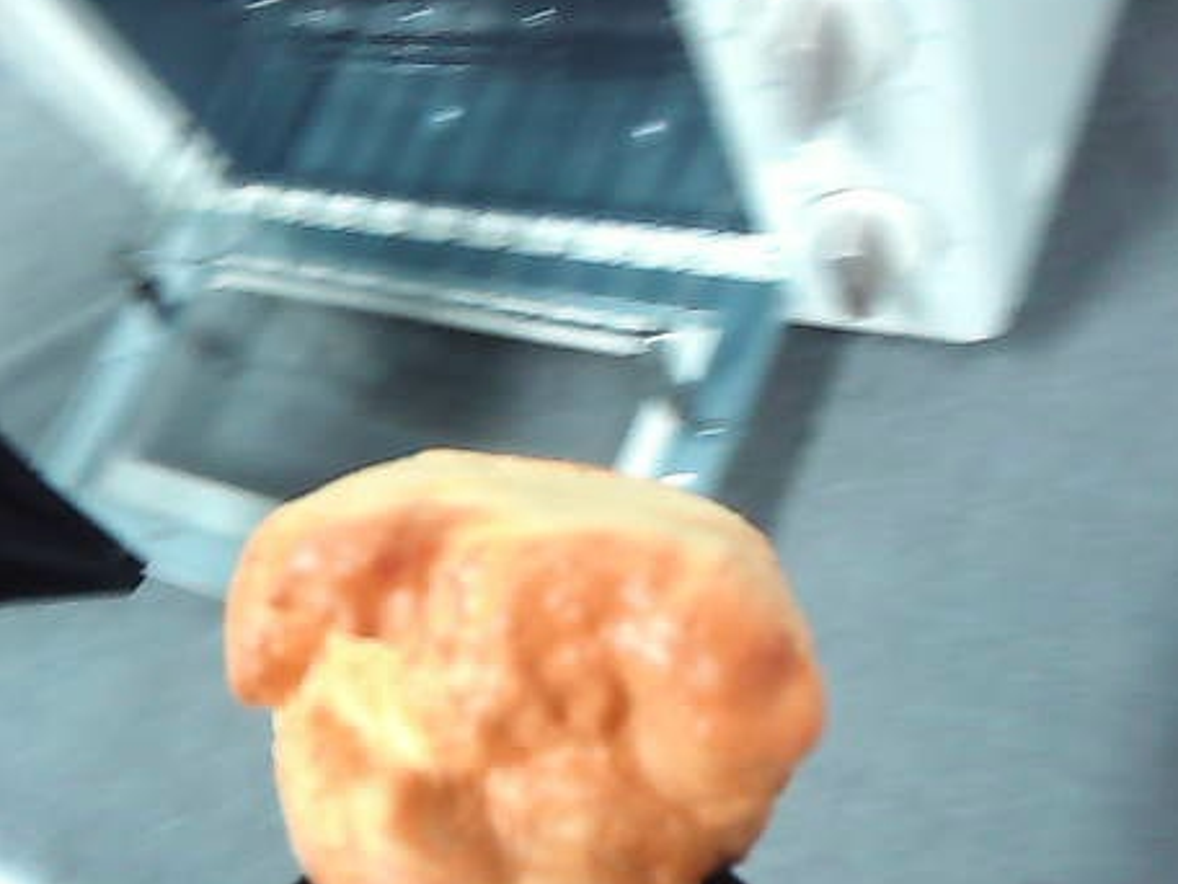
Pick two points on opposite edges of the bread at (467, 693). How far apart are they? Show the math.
Physical span: about 4.6 cm
Opposite edges: (238, 570), (749, 845)
Apparent span = sqrt((749 - 238)^2 + (845 - 570)^2) = 580 px
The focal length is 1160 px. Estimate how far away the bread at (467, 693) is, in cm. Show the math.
Distance from the camera = focal length * physical span / apparent span = 1160 * 4.6 / 580 = 9.2 cm
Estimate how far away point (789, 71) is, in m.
0.267
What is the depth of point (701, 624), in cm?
8.5
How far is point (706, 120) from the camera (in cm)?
45.8
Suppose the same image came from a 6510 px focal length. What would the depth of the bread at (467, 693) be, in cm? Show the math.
Distance from the camera = focal length * physical span / apparent span = 6510 * 4.6 / 580 = 51.6 cm
